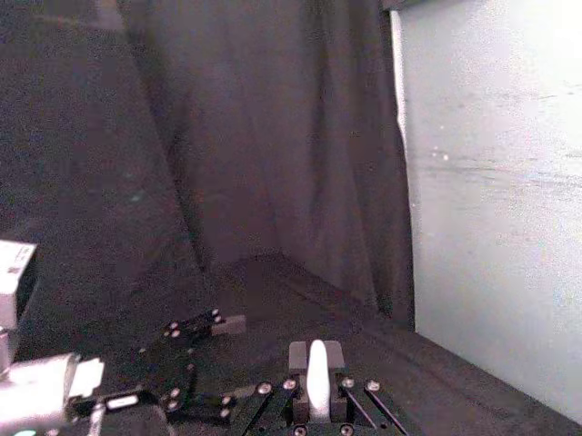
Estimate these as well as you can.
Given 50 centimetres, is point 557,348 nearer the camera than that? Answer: no
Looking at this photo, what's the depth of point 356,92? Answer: around 75.4 centimetres
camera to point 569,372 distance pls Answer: around 62.9 centimetres
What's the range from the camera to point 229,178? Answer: around 77.0 centimetres
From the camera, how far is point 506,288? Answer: around 68.2 centimetres
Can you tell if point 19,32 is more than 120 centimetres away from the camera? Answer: no
